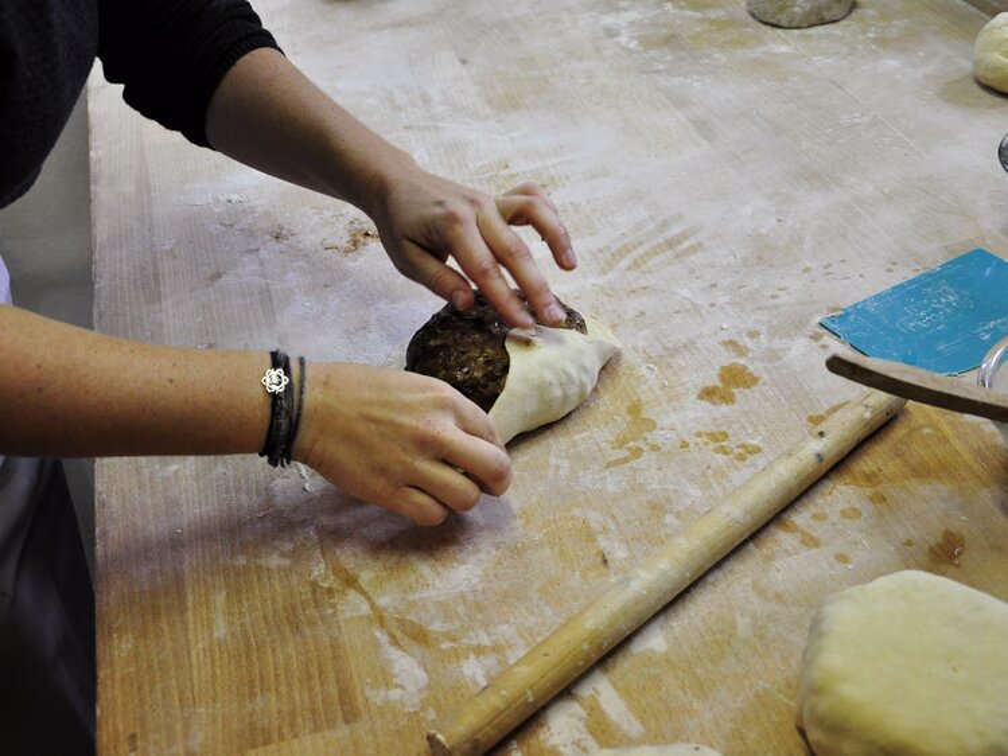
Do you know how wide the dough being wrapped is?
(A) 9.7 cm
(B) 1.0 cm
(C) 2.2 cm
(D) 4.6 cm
A
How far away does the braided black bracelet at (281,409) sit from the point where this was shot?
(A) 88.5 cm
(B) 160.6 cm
A
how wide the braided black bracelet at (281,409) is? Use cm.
1.8 cm
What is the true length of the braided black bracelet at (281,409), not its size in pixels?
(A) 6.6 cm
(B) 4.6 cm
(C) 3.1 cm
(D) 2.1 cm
A
